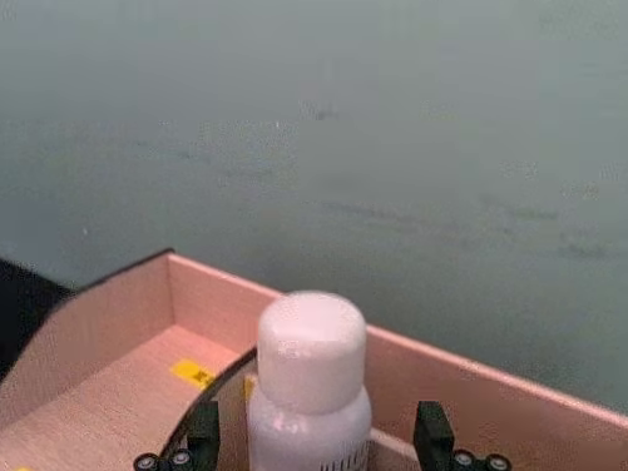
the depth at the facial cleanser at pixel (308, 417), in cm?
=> Its depth is about 15.3 centimeters.
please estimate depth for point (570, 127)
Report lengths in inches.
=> Estimated at 9.9 inches.
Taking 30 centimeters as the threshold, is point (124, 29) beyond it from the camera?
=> Yes
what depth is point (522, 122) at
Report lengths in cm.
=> 26.1 centimeters, roughly.
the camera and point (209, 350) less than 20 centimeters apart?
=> No
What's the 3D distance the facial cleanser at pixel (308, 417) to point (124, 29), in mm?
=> Around 338 millimeters.
